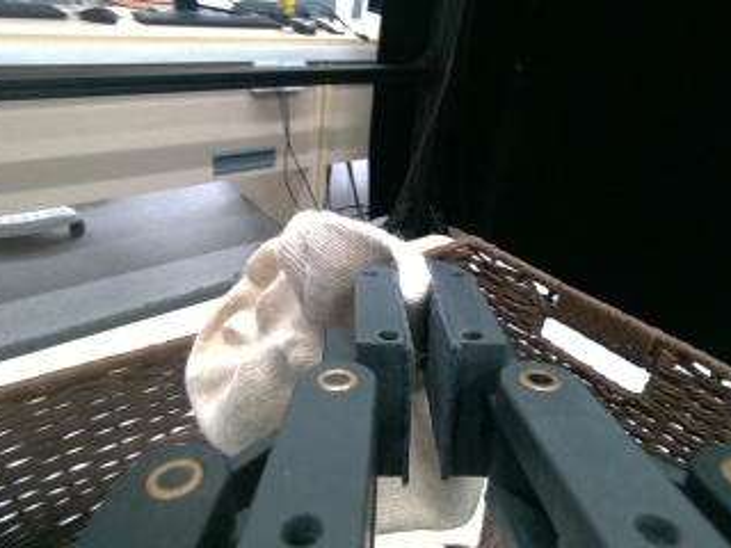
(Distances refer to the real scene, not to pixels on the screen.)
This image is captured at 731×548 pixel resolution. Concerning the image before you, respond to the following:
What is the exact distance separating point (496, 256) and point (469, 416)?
0.333m

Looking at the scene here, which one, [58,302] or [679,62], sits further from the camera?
[58,302]

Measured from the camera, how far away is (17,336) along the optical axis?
1325 millimetres

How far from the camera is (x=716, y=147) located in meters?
1.117

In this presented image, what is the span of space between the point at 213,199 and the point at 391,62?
1.088m

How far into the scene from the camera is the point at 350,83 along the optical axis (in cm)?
137.0

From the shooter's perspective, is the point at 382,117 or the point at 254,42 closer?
the point at 254,42

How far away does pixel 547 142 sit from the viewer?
145.3 centimetres

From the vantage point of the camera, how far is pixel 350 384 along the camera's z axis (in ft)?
0.239

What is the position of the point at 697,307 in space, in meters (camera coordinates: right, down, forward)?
(0.821, 0.082, 1.227)

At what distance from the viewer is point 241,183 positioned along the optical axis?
2256 millimetres

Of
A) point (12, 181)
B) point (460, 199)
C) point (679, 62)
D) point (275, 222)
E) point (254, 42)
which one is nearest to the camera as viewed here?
point (679, 62)

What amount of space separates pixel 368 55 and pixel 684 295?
114.7 centimetres

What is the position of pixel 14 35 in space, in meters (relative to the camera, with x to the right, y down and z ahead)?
(-0.755, -0.514, 1.050)

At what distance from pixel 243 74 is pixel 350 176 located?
2.677 feet

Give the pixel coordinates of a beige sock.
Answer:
[268, 332]

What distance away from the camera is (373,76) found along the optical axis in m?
1.390

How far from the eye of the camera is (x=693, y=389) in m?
0.310
